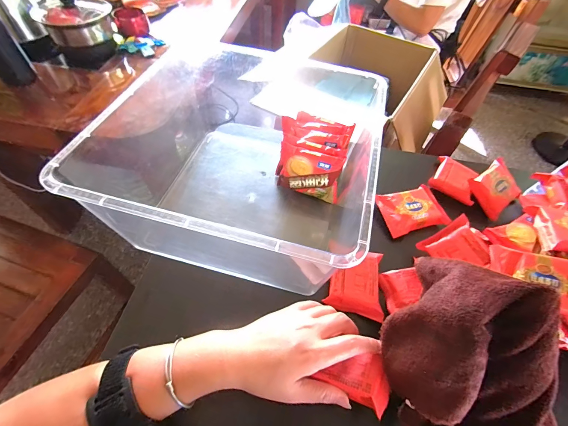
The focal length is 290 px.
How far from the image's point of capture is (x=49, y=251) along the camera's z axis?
0.78m

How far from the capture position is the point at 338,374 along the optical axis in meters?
0.27

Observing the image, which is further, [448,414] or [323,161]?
[323,161]

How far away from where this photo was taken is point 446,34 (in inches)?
47.06

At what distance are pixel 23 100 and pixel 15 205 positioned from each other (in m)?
0.96

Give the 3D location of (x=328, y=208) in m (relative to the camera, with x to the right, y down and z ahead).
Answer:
(0.069, -0.006, 0.441)

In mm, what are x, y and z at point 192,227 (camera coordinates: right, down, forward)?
(-76, 12, 238)

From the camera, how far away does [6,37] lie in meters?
0.62

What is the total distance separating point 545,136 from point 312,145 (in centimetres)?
248.6

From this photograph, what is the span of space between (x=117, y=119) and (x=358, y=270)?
581 mm

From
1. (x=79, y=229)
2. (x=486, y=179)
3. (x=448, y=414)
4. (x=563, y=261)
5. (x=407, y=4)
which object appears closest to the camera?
(x=448, y=414)

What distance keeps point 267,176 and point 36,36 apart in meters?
0.82

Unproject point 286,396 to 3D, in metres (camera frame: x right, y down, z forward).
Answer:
(0.002, 0.160, 0.250)

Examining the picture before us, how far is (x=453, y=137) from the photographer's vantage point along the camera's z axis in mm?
545

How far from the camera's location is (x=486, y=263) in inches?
13.54

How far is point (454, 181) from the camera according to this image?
0.46 metres

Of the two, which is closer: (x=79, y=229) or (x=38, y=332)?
(x=38, y=332)

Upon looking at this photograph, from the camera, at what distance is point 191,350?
0.26m

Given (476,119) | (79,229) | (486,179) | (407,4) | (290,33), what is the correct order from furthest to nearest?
1. (476,119)
2. (290,33)
3. (79,229)
4. (407,4)
5. (486,179)

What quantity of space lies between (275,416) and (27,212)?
4.981 ft

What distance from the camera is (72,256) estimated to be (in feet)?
2.45

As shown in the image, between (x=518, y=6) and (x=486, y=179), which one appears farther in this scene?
(x=518, y=6)

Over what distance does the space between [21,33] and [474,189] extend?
3.698ft
